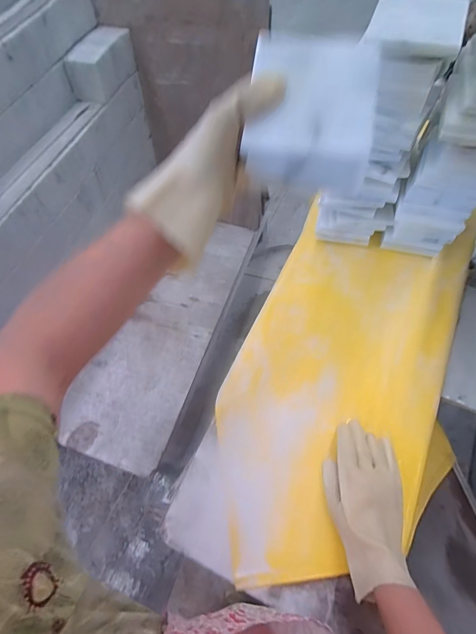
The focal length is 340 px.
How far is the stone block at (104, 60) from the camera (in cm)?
101.8
